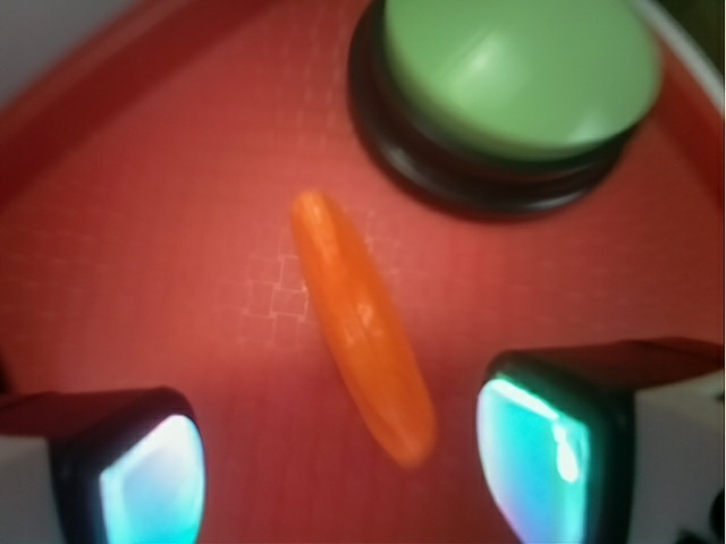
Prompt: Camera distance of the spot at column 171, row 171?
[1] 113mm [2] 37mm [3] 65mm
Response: [1]

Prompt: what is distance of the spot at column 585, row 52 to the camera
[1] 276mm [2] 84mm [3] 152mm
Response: [2]

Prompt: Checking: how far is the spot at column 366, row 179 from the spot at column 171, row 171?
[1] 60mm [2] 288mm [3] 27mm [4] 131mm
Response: [1]

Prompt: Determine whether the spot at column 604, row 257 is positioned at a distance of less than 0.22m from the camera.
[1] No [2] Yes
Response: [2]

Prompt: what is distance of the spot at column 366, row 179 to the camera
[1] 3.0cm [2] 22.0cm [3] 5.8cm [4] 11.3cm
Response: [4]

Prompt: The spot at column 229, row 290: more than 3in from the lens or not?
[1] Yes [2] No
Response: [1]

